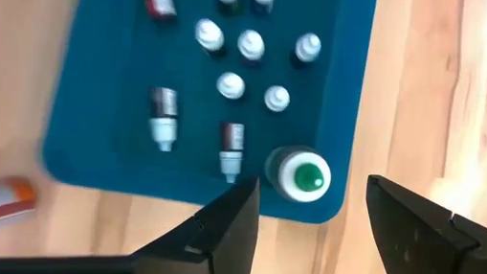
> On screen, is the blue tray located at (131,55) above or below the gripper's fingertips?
Above.
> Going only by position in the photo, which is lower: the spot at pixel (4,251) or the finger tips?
The spot at pixel (4,251).
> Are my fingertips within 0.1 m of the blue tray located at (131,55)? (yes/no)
No.
